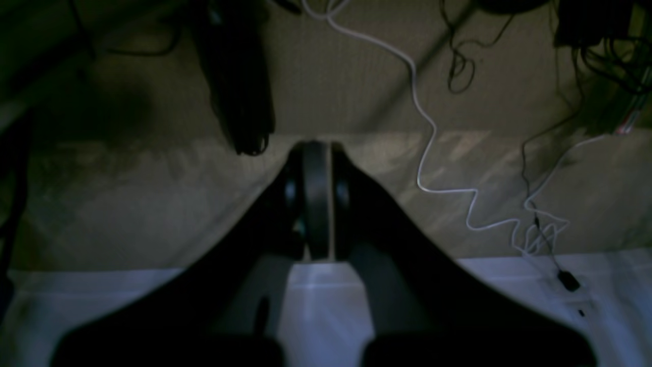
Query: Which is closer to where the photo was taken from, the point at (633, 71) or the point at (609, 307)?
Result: point at (633, 71)
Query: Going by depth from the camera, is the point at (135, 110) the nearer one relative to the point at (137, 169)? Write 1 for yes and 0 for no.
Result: 1
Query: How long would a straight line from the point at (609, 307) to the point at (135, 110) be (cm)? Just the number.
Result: 190.1
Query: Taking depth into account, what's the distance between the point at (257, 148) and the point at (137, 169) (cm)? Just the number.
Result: 37.2
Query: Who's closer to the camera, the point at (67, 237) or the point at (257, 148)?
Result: point at (257, 148)
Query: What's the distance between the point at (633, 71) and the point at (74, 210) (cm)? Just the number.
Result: 168.5
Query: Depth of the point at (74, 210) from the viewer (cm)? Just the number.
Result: 89.4
